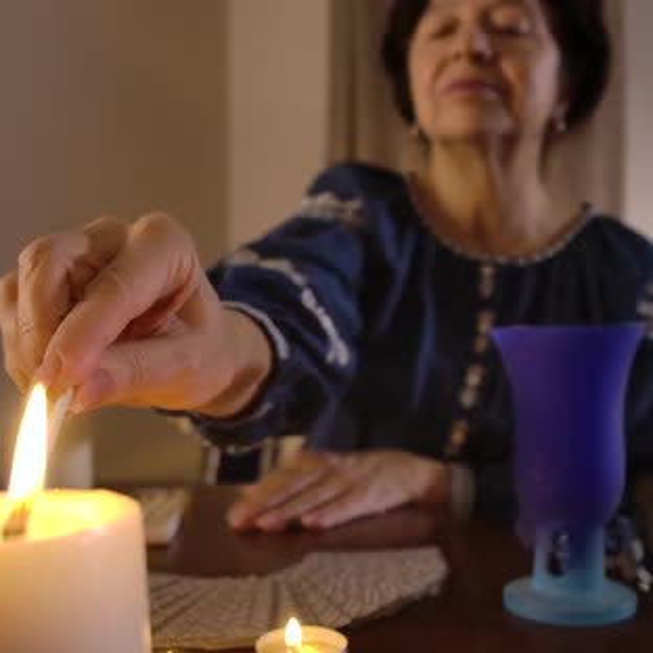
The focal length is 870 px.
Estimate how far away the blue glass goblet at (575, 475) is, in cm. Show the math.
Endpoints: (565, 325), (571, 627)
Physical size ≈ 19.6 cm
Apparent size = √((571 − 565)² + (627 − 325)²) = 302 px
Distance from the camera = focal length × physical size ÷ apparent size = 870 × 19.6 ÷ 302 = 56.5 cm
